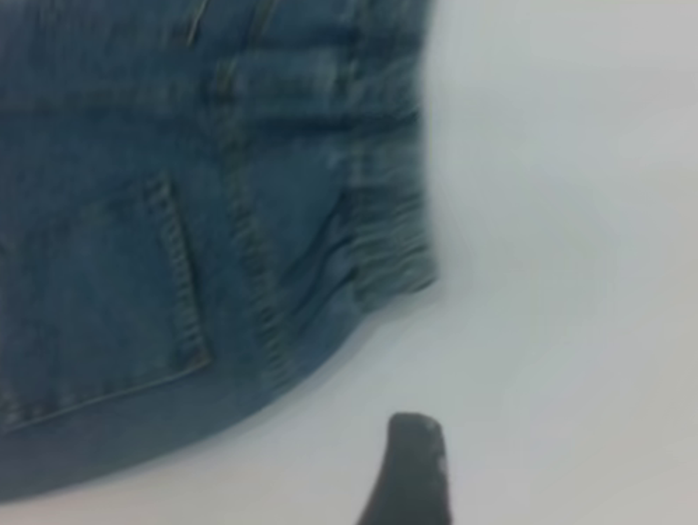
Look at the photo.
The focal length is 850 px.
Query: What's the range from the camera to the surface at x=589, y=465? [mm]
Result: From where the picture was taken, the surface at x=589, y=465 is about 405 millimeters away.
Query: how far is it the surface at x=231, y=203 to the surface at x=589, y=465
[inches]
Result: The vector from the surface at x=231, y=203 to the surface at x=589, y=465 has a length of 9.0 inches.
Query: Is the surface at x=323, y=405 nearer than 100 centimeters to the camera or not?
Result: Yep.
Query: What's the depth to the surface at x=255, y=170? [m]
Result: Seen from the camera, the surface at x=255, y=170 lies at a depth of 0.474 meters.
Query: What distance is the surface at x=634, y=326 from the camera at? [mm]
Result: The depth of the surface at x=634, y=326 is 426 millimeters.
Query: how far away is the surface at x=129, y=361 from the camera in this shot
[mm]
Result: Along the camera's viewing axis, the surface at x=129, y=361 is 454 millimeters out.
